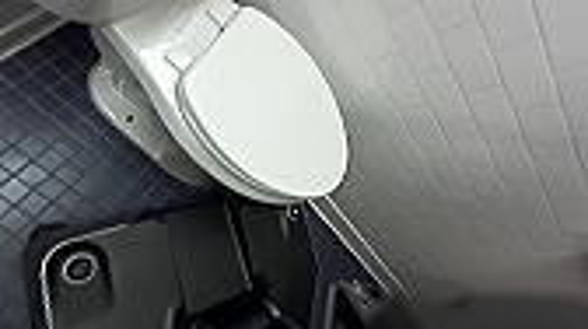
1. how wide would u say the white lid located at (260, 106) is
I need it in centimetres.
About 40.4 centimetres
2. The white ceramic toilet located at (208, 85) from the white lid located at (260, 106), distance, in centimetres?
About 11.8 centimetres
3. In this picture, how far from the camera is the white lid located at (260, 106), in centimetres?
About 65.2 centimetres
